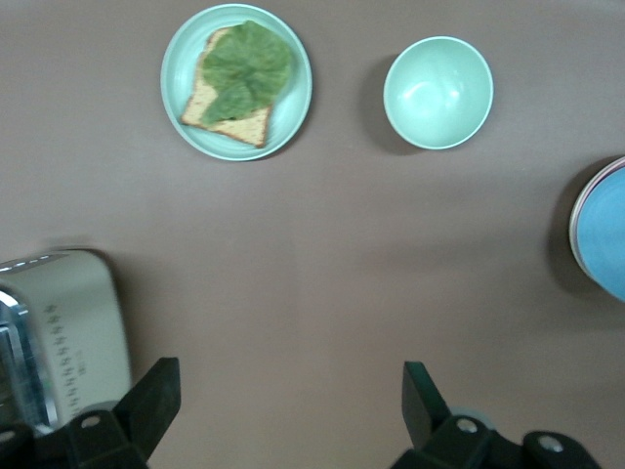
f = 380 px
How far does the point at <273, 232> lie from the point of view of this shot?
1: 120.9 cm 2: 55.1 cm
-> 2
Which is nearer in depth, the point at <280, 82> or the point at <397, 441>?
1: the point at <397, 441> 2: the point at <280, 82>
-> 2
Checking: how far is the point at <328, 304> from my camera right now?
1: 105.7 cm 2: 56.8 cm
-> 2
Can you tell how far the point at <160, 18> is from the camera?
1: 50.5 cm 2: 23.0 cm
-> 1
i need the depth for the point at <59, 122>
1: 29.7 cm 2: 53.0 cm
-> 2
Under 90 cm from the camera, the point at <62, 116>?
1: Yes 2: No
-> 1
